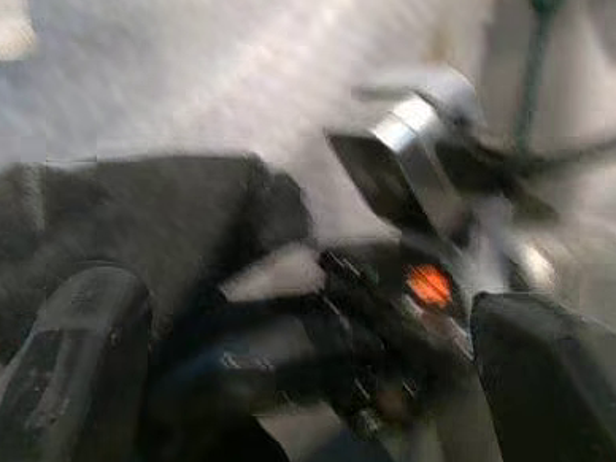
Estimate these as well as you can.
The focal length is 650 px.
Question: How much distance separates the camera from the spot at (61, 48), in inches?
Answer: 7.3 in.

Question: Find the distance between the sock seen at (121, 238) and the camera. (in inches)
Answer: 4.8 in.

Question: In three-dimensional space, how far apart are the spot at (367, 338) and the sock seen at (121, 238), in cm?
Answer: 9.0 cm.

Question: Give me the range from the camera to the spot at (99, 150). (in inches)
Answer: 7.9 in.

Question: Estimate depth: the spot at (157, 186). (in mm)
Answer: 128 mm.

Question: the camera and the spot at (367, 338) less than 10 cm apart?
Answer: No.

